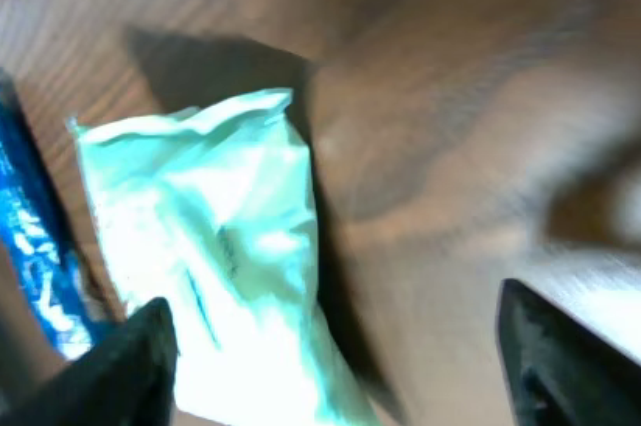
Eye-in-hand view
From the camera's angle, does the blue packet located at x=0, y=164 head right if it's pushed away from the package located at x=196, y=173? No
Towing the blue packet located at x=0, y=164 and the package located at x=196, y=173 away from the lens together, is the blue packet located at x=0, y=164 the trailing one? No
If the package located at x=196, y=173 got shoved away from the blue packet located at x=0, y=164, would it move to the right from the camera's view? Yes
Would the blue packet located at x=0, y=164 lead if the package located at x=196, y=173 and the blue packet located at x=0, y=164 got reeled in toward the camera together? No
